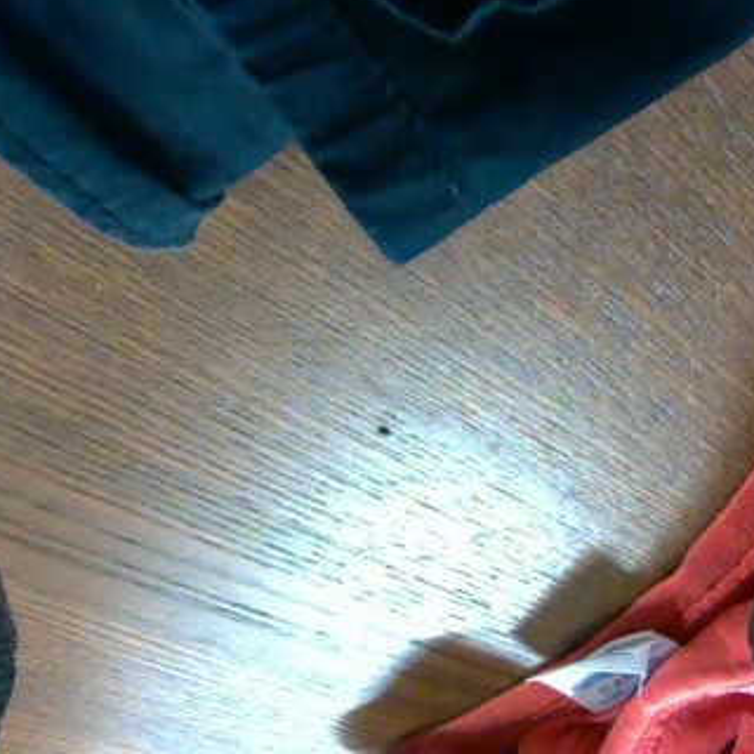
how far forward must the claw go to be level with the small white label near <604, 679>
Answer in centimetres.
Close to 7.1 cm.
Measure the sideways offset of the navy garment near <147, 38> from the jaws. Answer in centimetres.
Something like 2.7 cm left.
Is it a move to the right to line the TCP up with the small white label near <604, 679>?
Yes.
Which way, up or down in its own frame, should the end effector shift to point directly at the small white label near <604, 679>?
It's down in the gripper's frame.
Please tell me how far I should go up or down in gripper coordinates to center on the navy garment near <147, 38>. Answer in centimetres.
Move 6.4 cm up.
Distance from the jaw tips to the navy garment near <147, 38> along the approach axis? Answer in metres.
The navy garment near <147, 38>: 0.025 m.
